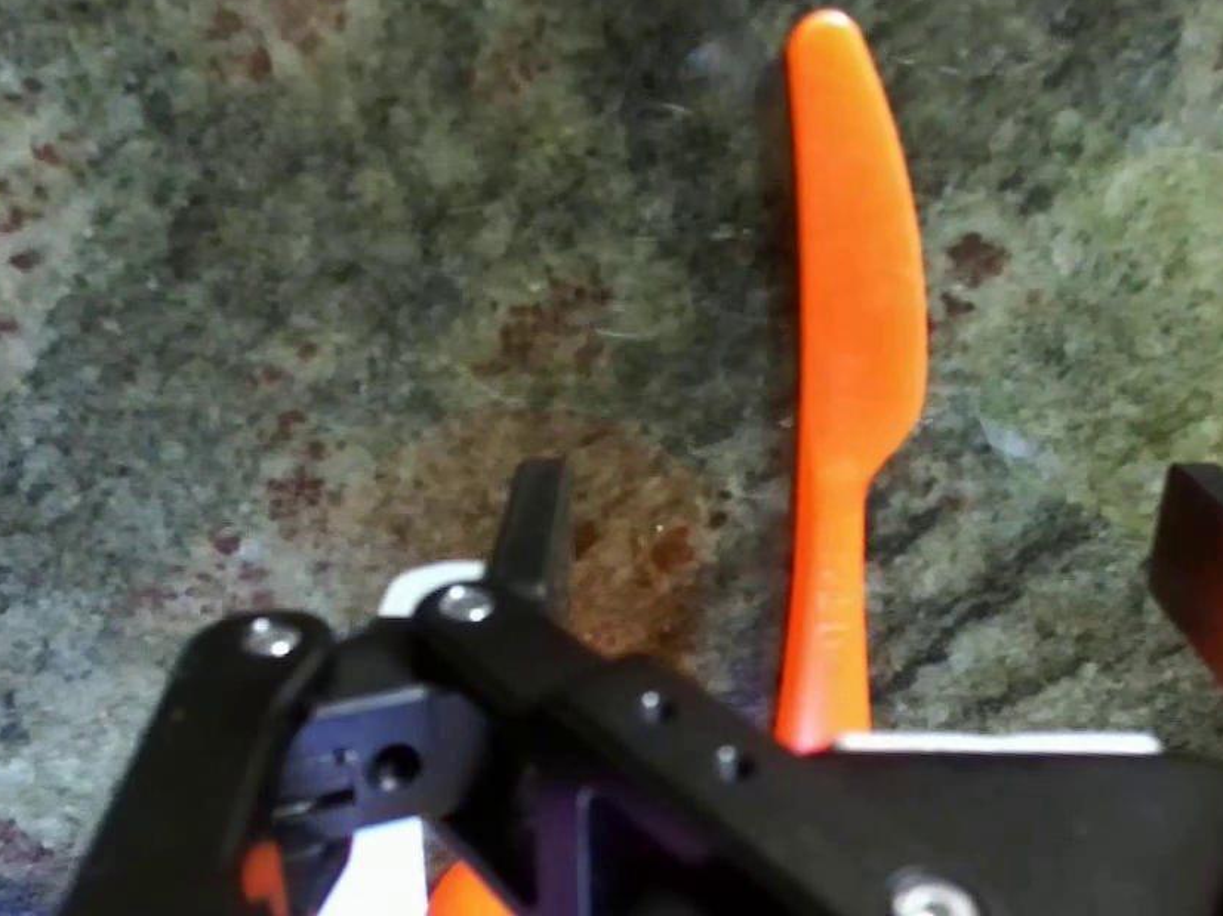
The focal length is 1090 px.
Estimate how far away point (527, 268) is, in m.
0.179
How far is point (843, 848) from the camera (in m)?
0.073
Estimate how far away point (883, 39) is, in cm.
17.2
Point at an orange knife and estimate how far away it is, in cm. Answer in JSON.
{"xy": [856, 249], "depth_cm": 18.1}
